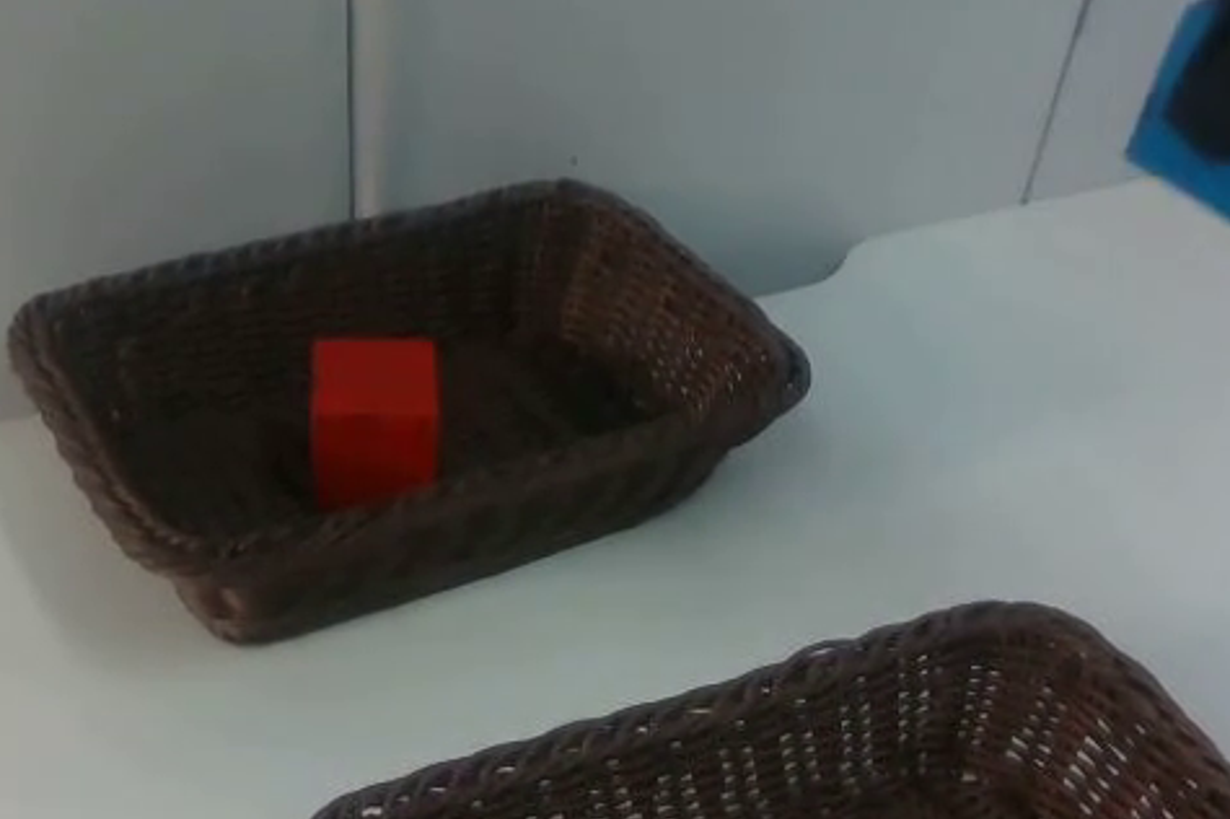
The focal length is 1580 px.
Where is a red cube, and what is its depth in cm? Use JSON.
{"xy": [371, 384], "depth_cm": 61.9}
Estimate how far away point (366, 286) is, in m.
0.708
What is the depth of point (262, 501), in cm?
65.0
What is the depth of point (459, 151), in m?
0.713
